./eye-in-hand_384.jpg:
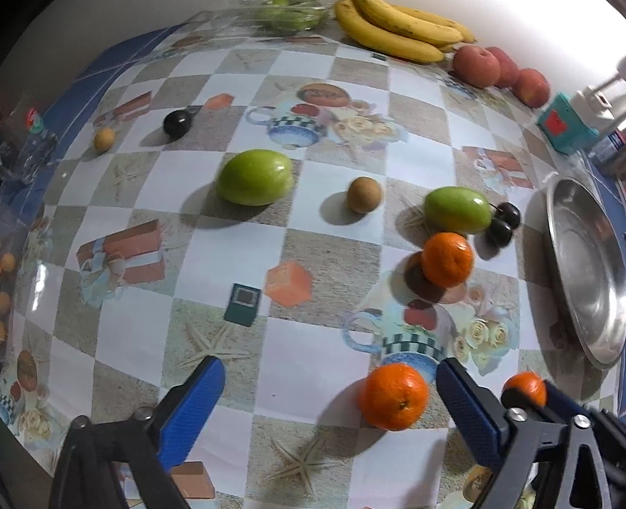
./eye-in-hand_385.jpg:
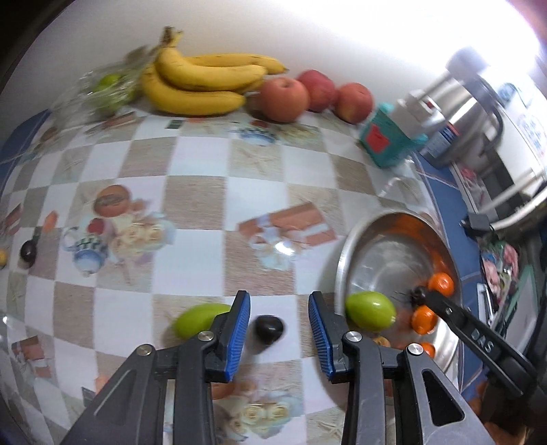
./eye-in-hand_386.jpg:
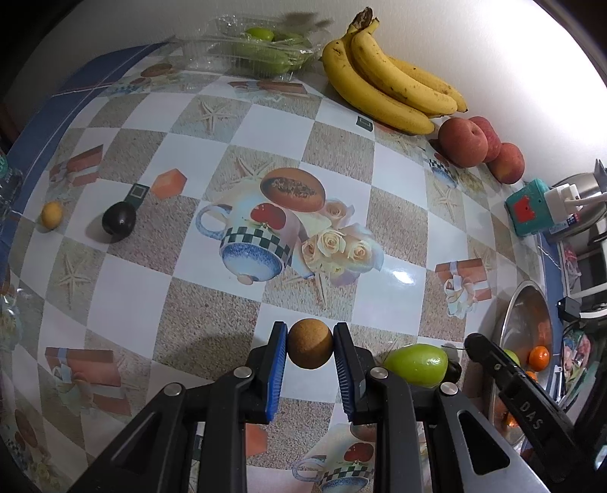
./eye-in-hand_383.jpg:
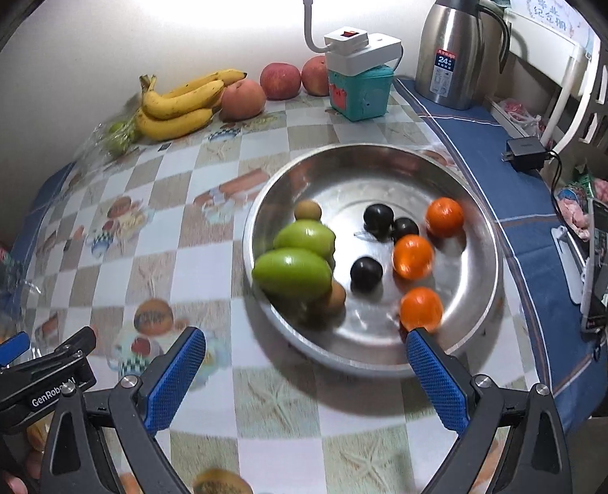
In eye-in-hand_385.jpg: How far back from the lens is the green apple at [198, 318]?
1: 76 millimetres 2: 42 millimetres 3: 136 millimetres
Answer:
3
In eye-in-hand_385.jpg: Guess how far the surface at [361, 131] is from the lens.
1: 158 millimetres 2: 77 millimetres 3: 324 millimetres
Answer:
3
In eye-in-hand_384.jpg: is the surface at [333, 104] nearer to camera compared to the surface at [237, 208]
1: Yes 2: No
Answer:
2
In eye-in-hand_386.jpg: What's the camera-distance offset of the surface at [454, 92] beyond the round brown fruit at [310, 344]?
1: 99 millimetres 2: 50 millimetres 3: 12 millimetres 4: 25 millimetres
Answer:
1
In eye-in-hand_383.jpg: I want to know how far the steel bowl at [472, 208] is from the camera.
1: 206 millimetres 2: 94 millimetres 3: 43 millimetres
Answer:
1
